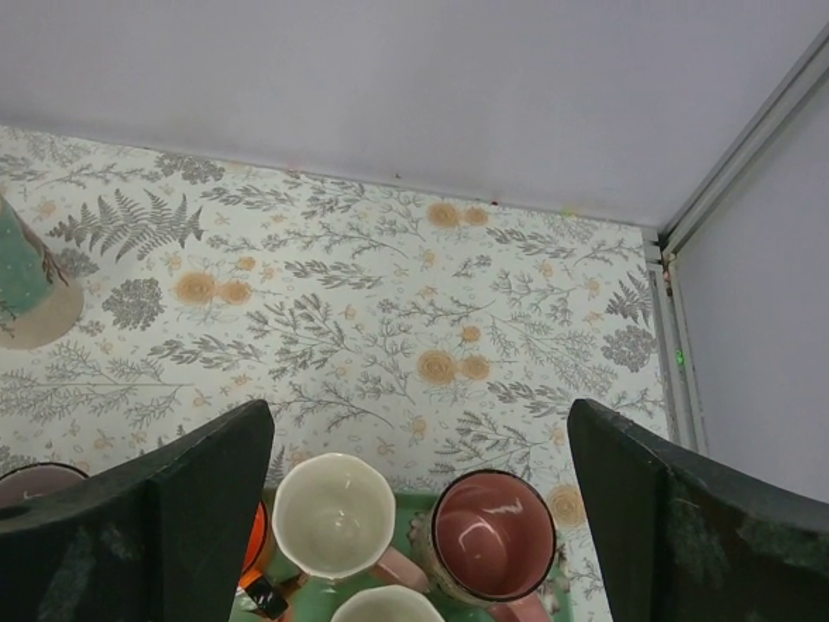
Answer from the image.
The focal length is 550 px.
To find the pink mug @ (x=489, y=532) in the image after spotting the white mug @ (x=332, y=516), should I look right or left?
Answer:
right
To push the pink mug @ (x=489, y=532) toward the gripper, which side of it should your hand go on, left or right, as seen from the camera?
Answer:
right
